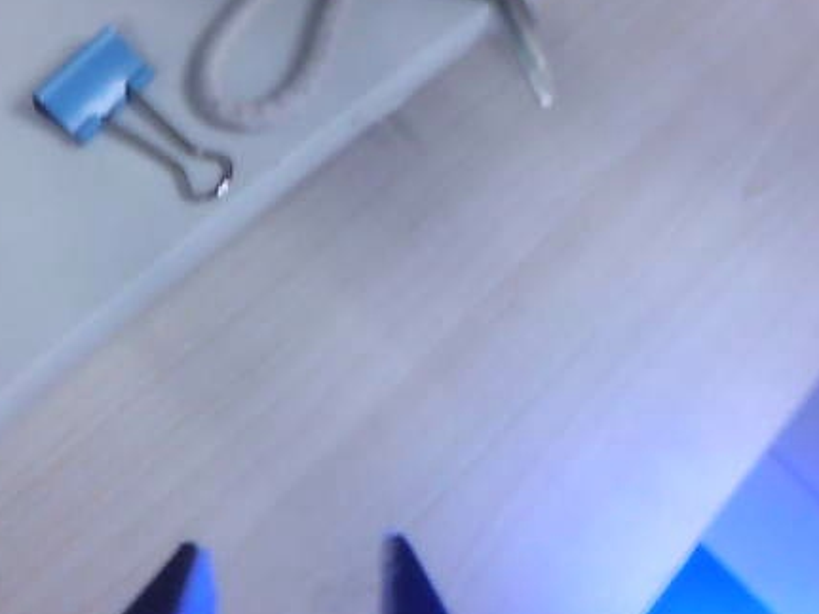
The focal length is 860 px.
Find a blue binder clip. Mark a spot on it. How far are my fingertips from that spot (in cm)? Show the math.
Where the fingertips would meet: pixel (298, 565), depth ≈ 9.5 cm
Blue binder clip: pixel (107, 75), depth ≈ 20.9 cm
Ahead = object depth − fingertip depth = 20.9 − 9.5 = 11.4 cm
Right of the fingertips ≈ -5.7 cm
Down from the fingertips ≈ -7.3 cm
Straight-line distance = √(ahead² + right² + down²) = √(11.4² + (-5.7)² + (-7.3)²) = 14.7 cm
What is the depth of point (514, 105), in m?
0.30
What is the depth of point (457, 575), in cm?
24.7
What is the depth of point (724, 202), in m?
0.30
